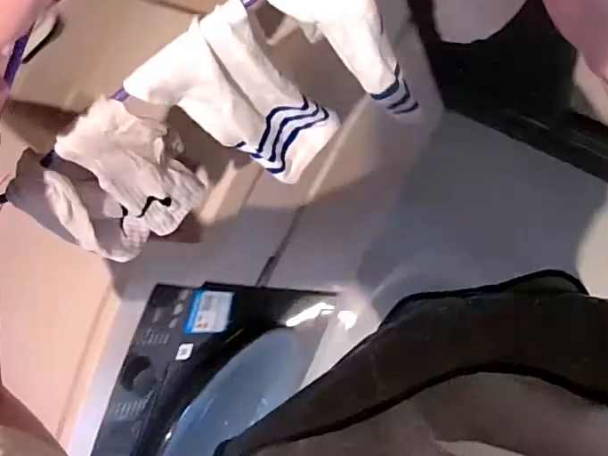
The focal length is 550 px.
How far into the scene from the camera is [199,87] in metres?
0.298

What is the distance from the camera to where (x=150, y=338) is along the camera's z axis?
0.724 m

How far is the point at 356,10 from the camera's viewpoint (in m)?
0.273

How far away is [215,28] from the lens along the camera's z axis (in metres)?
0.263

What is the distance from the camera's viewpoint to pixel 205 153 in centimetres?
68.9

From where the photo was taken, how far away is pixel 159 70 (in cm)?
27.3

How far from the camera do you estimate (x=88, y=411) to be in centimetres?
61.5

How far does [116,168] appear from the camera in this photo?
1.056 ft
